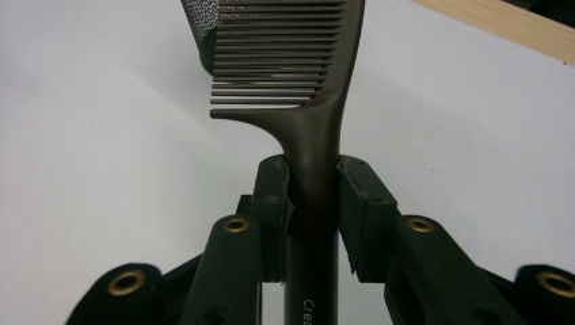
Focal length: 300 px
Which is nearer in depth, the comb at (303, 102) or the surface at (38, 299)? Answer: The comb at (303, 102).
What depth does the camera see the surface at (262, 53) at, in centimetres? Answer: 8.4 centimetres.
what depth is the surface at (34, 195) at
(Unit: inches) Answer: 8.3 inches.
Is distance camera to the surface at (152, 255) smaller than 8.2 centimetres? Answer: Nope.
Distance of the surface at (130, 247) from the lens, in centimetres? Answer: 19.2 centimetres.
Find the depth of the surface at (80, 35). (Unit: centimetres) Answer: 29.1 centimetres.
